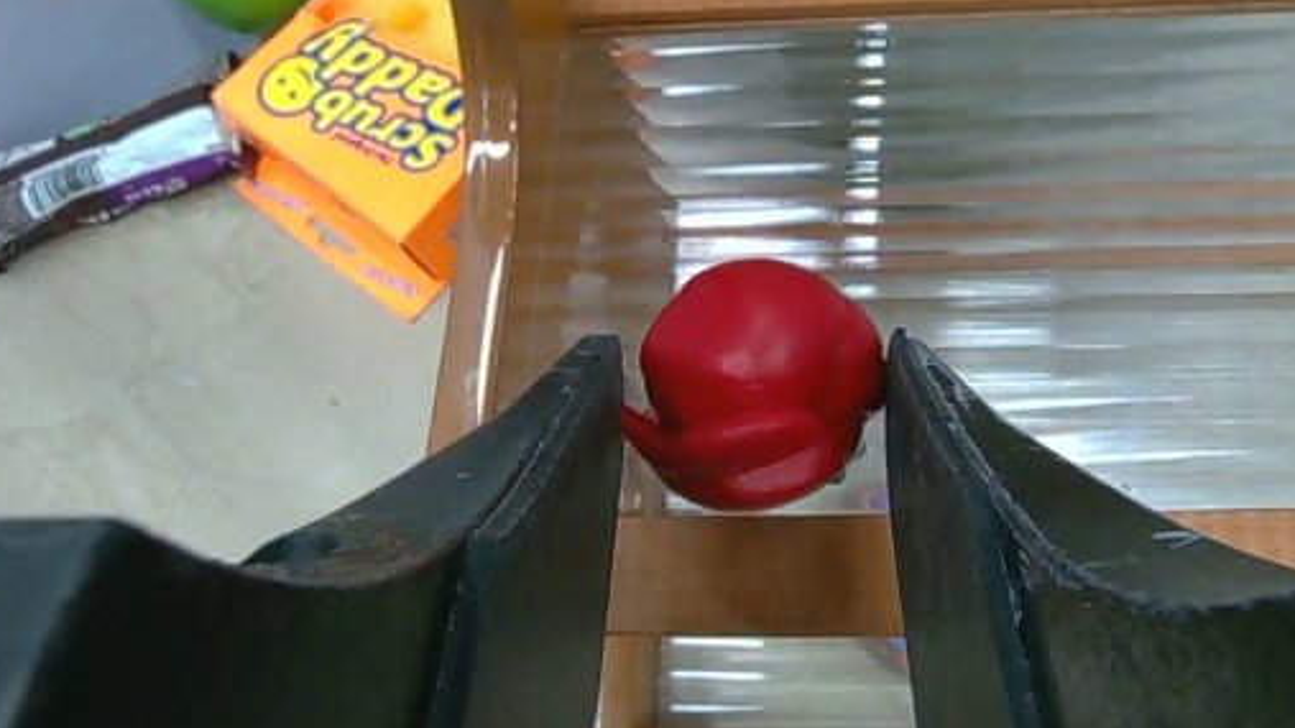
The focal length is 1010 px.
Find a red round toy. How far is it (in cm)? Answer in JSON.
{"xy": [762, 364], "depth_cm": 12.9}
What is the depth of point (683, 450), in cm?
12.9
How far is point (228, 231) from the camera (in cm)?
38.8
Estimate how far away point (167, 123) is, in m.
0.385
